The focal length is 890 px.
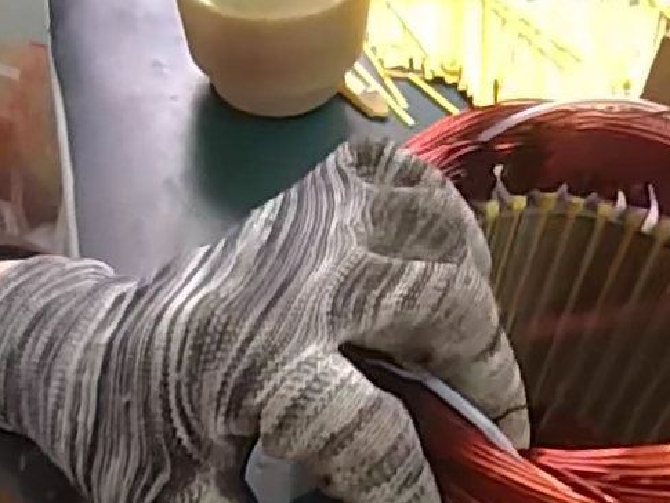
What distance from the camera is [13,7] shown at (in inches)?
47.75

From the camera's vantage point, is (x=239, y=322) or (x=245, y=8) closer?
(x=239, y=322)

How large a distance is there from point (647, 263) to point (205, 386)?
0.159 meters

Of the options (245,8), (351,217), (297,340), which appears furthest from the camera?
(245,8)

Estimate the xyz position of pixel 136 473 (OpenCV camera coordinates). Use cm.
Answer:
(-4.7, 5.1, 20.9)

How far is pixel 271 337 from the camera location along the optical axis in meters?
0.190

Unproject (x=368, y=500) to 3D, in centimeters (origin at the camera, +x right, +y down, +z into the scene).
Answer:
(0.6, 4.8, 18.2)

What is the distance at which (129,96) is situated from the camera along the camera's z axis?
0.519 meters

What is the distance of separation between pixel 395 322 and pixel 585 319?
128 mm

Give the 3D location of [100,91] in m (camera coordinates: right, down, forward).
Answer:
(-0.142, -0.096, 0.521)

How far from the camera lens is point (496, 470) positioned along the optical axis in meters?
0.198

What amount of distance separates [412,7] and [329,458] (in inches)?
18.42

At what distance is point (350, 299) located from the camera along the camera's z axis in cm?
19.4

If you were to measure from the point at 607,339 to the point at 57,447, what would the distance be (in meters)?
0.173

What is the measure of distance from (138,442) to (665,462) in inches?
4.51

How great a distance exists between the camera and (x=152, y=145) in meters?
0.496

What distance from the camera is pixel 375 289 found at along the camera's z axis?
19.4cm

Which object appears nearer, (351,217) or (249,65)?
(351,217)

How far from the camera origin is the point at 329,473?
179 mm

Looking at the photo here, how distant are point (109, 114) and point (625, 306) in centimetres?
32.6

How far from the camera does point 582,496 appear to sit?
0.643 ft

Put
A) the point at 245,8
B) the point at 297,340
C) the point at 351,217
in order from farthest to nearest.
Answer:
1. the point at 245,8
2. the point at 351,217
3. the point at 297,340

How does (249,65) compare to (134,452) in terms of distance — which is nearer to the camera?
(134,452)
